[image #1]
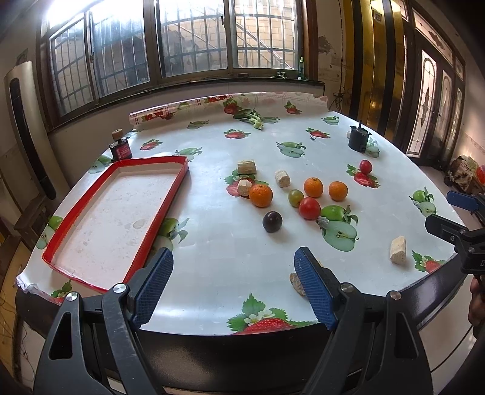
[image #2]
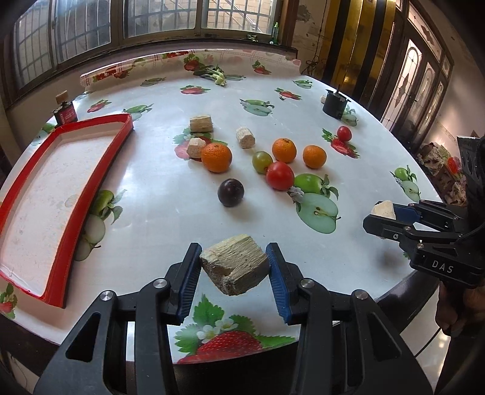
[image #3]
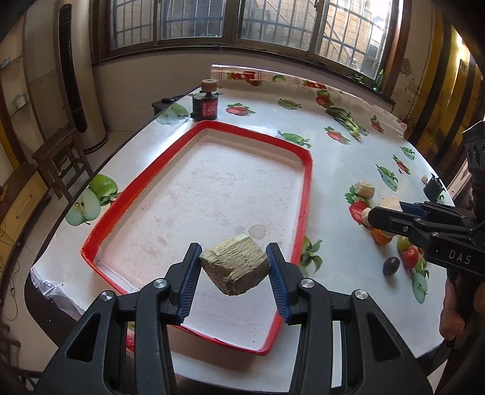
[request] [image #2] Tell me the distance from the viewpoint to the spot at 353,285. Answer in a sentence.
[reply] The z-distance from the camera to the spot at 353,285 is 5.7 inches.
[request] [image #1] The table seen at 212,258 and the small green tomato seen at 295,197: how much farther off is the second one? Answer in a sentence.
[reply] The range offset of the small green tomato seen at 295,197 beyond the table seen at 212,258 is 2.0 inches.
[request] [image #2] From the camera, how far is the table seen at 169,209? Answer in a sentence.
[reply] The distance between the camera and the table seen at 169,209 comes out to 7.2 inches.
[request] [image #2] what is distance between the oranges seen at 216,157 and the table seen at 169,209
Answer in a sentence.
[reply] A straight line from the oranges seen at 216,157 to the table seen at 169,209 would be 3.0 inches long.
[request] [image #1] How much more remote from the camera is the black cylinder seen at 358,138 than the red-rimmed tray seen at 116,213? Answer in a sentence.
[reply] Depth-wise, the black cylinder seen at 358,138 exceeds the red-rimmed tray seen at 116,213 by 4.9 inches.
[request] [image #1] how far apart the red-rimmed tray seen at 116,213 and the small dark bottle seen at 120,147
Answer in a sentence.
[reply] A straight line from the red-rimmed tray seen at 116,213 to the small dark bottle seen at 120,147 would be 9.4 inches long.
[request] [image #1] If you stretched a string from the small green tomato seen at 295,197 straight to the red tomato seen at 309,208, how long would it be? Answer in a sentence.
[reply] The 3D distance between the small green tomato seen at 295,197 and the red tomato seen at 309,208 comes to 1.2 inches.
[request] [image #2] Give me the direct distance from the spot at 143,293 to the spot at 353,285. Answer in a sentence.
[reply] The 3D distance between the spot at 143,293 and the spot at 353,285 comes to 7.2 inches.
